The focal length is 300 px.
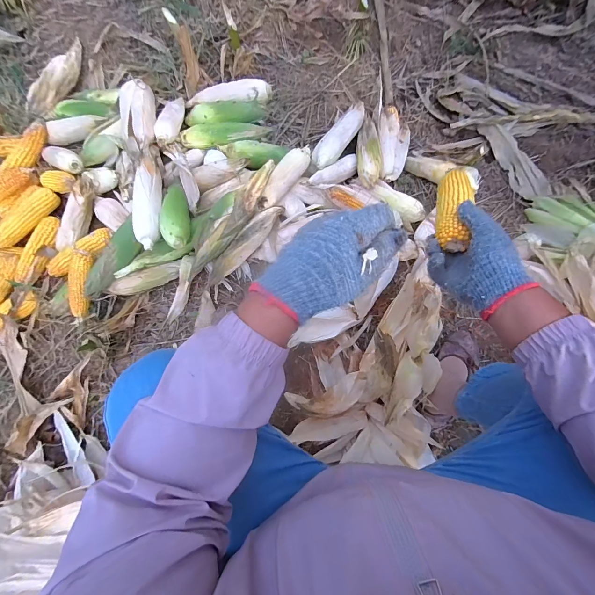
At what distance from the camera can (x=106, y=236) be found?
826mm

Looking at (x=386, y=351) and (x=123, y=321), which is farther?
(x=123, y=321)

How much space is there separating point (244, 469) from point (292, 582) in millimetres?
87

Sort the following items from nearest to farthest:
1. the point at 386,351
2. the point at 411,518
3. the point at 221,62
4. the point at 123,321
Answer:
the point at 411,518 → the point at 386,351 → the point at 123,321 → the point at 221,62

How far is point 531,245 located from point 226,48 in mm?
1099

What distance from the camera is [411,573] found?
181 mm

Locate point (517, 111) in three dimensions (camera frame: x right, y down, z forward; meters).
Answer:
(0.700, -0.591, 0.941)

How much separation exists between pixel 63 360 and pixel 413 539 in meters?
0.932

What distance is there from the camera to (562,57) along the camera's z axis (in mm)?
1033

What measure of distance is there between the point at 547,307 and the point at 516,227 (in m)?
0.633

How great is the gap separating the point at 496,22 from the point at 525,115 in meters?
0.446

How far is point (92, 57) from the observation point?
3.336 feet

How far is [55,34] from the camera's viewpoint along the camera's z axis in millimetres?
1101

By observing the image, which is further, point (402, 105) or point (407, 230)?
point (402, 105)

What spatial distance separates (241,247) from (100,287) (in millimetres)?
382

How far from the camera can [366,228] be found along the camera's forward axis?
0.853 ft

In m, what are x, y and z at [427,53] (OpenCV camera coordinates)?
(0.459, -0.862, 1.046)

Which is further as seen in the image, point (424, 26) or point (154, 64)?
point (424, 26)

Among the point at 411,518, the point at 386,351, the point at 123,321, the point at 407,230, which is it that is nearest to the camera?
the point at 411,518

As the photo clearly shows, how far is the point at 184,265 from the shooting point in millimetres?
786

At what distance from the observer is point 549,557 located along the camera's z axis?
18.7 cm

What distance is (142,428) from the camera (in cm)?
24.1

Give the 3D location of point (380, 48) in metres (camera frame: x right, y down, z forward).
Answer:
(0.285, -0.853, 1.015)
